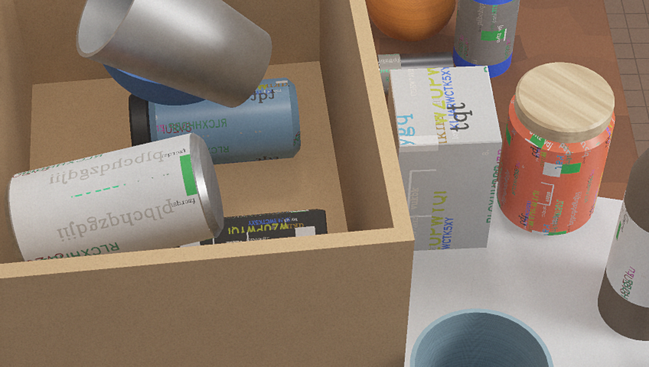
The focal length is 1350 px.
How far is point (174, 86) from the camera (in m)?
0.920
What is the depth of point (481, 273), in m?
1.000
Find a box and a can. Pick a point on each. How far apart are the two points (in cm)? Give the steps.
Box: pixel (446, 153), depth ≈ 93.2 cm
Can: pixel (116, 202), depth ≈ 80.2 cm
Gap across the image ≈ 21.0 cm
Depth gap = 93.2 - 80.2 = 13.0 cm
Distance = sqrt(gap across the image^2 + depth gap^2) = sqrt(21.0^2 + 13.0^2) = 24.7 cm
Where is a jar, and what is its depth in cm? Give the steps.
Position in the image: (226, 127)
Opposite edges: (130, 131), (298, 116)
Size in the image = sqrt((298 - 130)^2 + (131 - 116)^2) = 169 px
Actual size ≈ 12.8 cm
Depth = focal length * actual size / size in the image = 1350 * 12.8 / 169 = 102.2 cm
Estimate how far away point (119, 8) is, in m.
0.941
